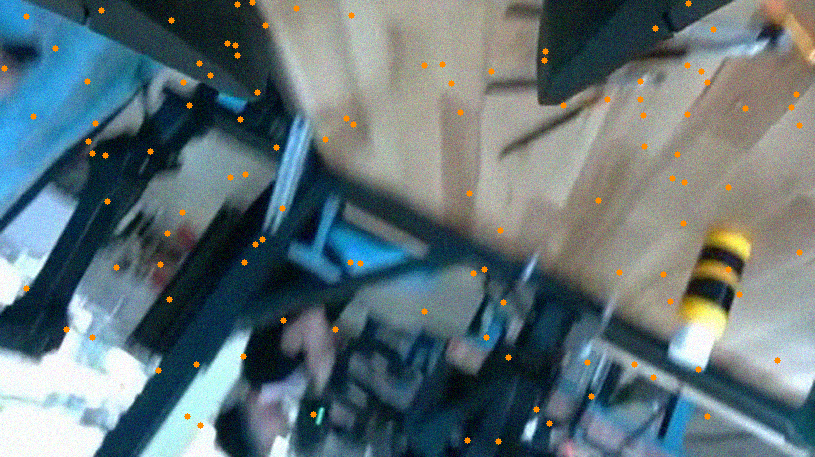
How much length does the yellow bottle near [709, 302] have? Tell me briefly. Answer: It comes to about 11 cm.
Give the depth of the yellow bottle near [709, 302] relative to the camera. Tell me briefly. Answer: Estimated at 41 cm.
